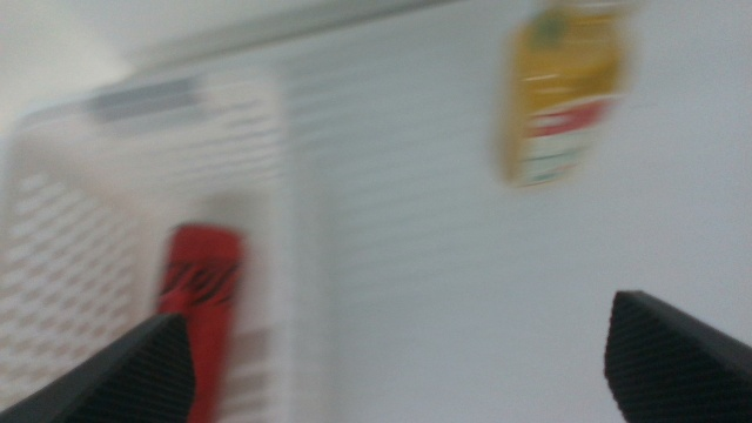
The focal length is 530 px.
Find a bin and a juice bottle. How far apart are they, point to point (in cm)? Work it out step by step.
Bin: at (71, 236), depth ≈ 36.9 cm
Juice bottle: at (564, 94), depth ≈ 29.3 cm
Offset in the image plane ≈ 32.5 cm
Depth offset = 36.9 - 29.3 = 7.6 cm
Straight-line distance = √(offset in the image plane² + depth offset²) = √(32.5² + 7.6²) = 33.4 cm
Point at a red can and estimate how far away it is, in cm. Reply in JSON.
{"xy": [202, 307], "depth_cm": 37.4}
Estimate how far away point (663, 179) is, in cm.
40.7
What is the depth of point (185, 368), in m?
0.12
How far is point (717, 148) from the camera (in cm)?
40.7
